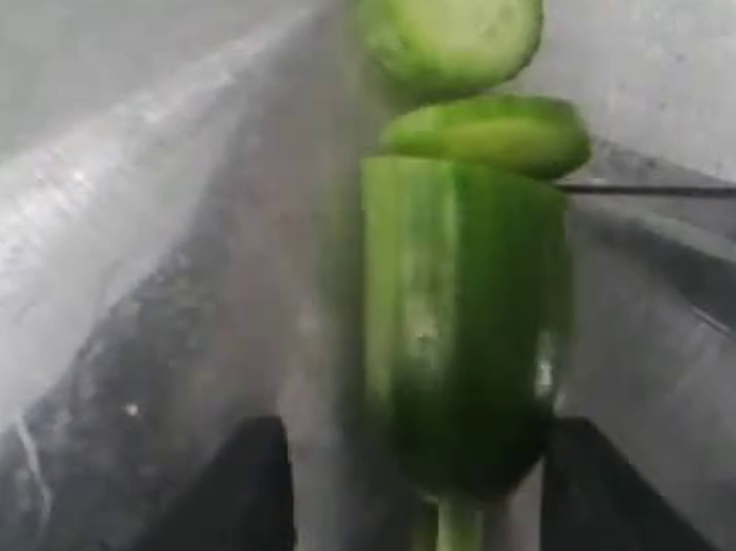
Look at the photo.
Find a green vegetable and give the pixel.
=> (465, 322)
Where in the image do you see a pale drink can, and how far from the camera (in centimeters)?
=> I don't see any pale drink can in this image.
how far between the point at (518, 377) and the point at (548, 375)
[centimeters] Tell me briefly.
=> That's roughly 0.5cm.
